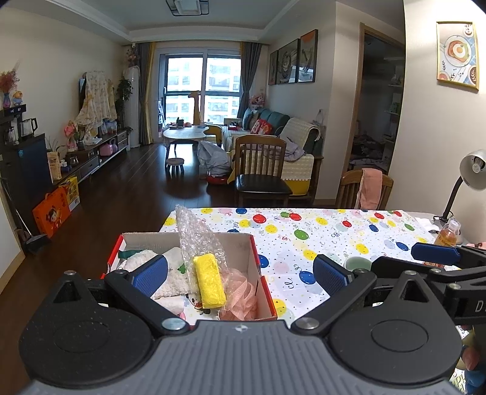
Operator: Can you tell how far the yellow cloth at [213, 297] is from the camera, in m? Format: JSON
Robot: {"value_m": 0.330}
Operator: How wide does the hand have to open to take the yellow cloth at [213, 297], in m? Format: JSON
Robot: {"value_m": 0.038}
